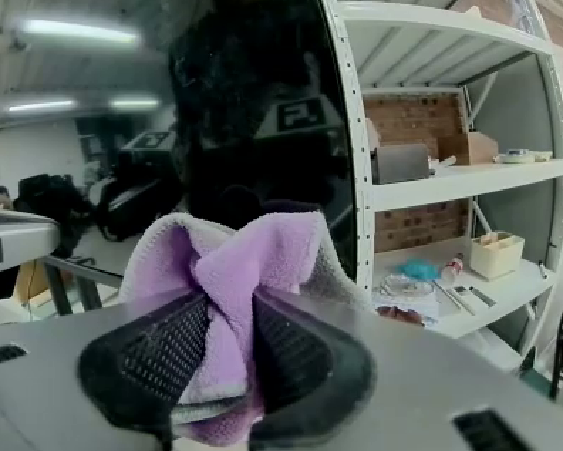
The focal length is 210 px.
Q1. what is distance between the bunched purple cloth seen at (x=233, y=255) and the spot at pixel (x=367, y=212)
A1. 41.2 cm.

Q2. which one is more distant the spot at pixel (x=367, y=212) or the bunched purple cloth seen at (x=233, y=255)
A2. The spot at pixel (x=367, y=212).

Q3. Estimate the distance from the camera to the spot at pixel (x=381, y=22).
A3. 36.1 cm.

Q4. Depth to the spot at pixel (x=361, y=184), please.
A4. 43.7 cm.

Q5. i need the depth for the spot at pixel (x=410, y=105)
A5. 103.9 cm.

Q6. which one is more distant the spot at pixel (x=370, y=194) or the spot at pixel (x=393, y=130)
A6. The spot at pixel (x=393, y=130).

